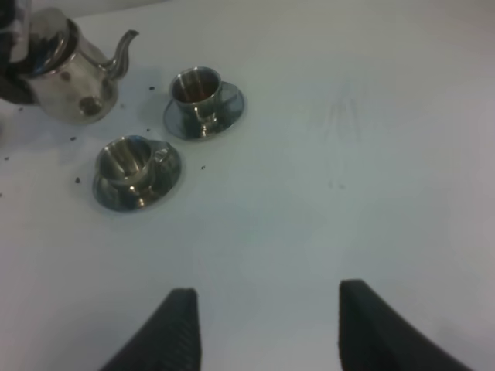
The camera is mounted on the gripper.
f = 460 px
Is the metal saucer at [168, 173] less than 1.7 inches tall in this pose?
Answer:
yep
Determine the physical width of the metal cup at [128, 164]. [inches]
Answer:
2.5 inches
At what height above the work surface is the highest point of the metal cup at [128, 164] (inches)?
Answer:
1.8 inches
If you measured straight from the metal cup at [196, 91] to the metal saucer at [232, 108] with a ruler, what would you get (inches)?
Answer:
1.8 inches
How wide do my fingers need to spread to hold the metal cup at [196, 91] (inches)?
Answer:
2.3 inches
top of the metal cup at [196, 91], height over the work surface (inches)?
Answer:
2.1 inches
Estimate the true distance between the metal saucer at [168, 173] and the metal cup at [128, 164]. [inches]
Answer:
1.7 inches
